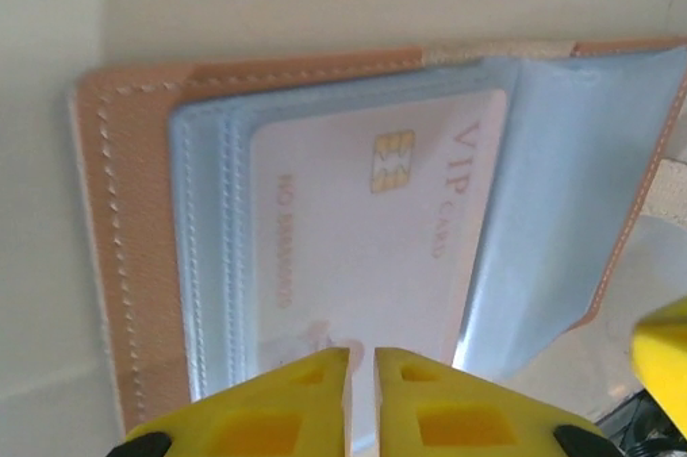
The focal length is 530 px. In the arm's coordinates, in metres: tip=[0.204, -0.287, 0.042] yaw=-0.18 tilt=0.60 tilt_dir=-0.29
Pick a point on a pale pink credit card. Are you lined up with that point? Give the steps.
Pale pink credit card: at (380, 225)
Where the gripper would land if it went straight down: (311, 314)
Gap right in the picture ≈ 0.017 m
Gap up in the picture ≈ 0.015 m
Picture right, in the arm's axes = (cos(yaw), sin(yaw)) = (cos(-0.18), sin(-0.18)) = (0.984, -0.179)
Picture up, in the arm's axes = (-sin(yaw), cos(yaw)) = (0.179, 0.984)
Move = gap right · picture right + gap up · picture up = 0.017 · (0.984, -0.179) + 0.015 · (0.179, 0.984) = (0.019, 0.012) m
Goal = tip + move = (0.204, -0.287) + (0.019, 0.012) = (0.223, -0.275) m
Length of the move = √(0.019² + 0.012²) = 0.022 m
Lined up (within 0.02 m)? 0.022 ≥ 0.02, so no
